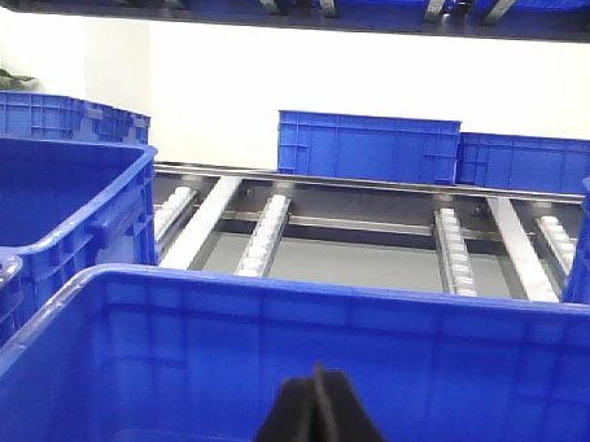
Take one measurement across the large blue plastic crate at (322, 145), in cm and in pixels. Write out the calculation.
Physical size ≈ 39.7 cm
Edges: (279, 142), (455, 153)
Apparent size = √((455 - 279)² + (153 - 142)²) = 176 px
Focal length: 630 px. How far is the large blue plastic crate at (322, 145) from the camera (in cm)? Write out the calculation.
Distance = focal length · physical size / apparent size = 630 · 39.7 / 176 = 142.1 cm
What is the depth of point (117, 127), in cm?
177.8
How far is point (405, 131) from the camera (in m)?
1.42
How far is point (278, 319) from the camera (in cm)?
49.6
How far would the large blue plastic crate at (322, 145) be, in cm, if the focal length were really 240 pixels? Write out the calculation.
Distance = focal length · physical size / apparent size = 240 · 39.7 / 176 = 54.1 cm
